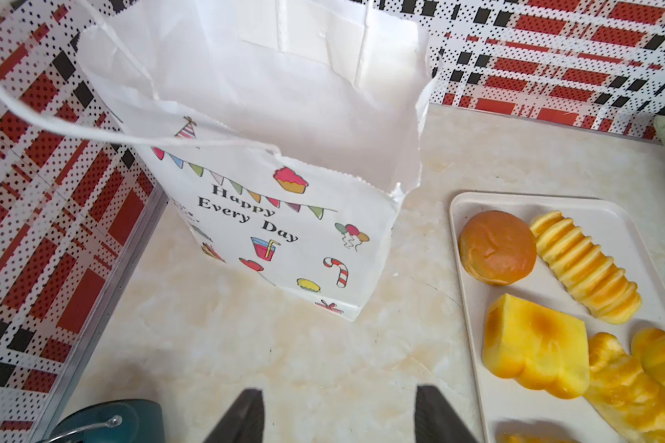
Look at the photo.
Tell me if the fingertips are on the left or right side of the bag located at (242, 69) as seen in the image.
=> right
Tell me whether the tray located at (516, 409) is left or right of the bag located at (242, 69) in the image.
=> right
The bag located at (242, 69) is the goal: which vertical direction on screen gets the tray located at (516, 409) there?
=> up
